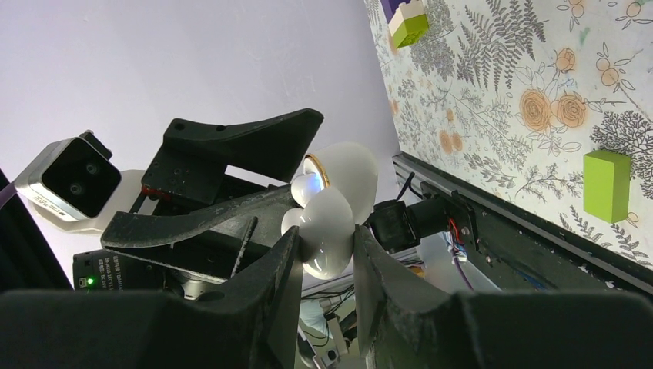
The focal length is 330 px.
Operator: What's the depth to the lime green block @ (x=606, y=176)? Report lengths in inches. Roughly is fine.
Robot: Estimated at 9 in.
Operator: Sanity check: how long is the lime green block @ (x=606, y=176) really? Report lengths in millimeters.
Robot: Around 53 mm, longest side.
